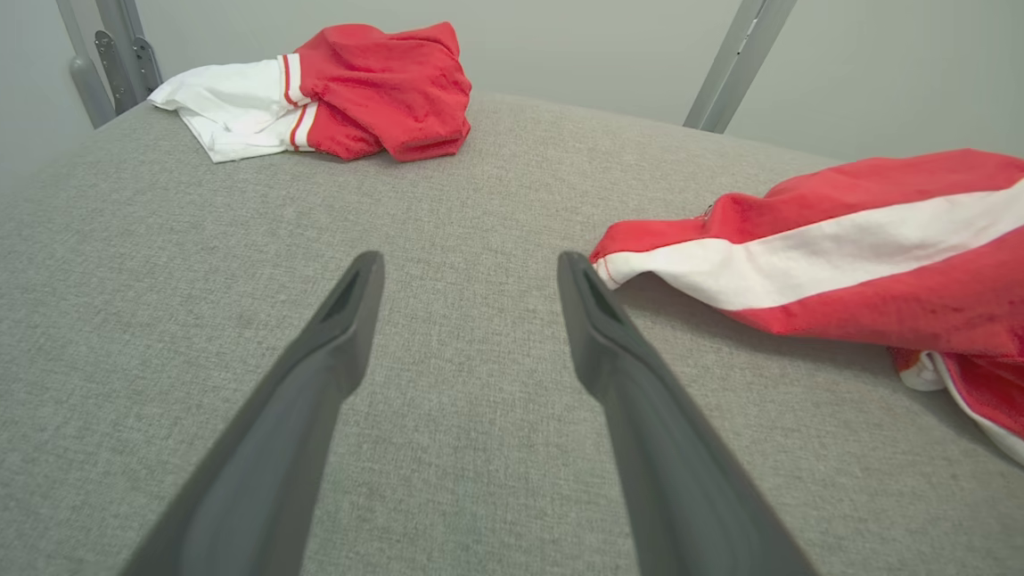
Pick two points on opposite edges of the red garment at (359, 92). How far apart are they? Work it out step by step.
Physical size ≈ 13.1 cm
Edge pixels: (284, 94), (469, 91)
Apparent size = √((469 - 284)² + (94 - 91)²) = 185 px
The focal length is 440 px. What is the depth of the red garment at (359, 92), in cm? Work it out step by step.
Depth = focal length · physical size / apparent size = 440 · 13.1 / 185 = 31.2 cm
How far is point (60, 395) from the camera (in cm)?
16.3
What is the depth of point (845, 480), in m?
0.172
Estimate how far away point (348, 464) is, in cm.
16.0
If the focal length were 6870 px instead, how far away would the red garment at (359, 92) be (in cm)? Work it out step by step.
Depth = focal length · physical size / apparent size = 6870 · 13.1 / 185 = 486.5 cm
